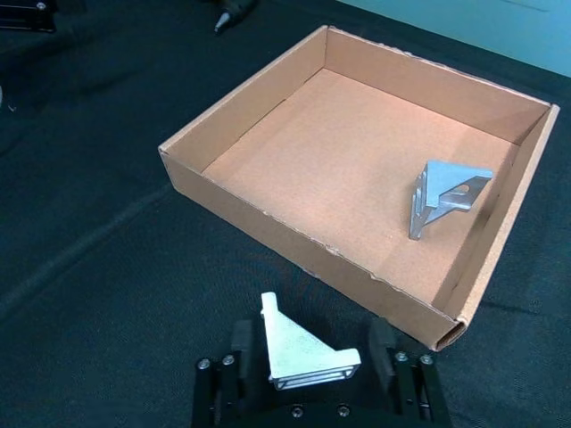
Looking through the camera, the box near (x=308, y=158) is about 272 mm away.
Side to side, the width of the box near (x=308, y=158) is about 200 mm.
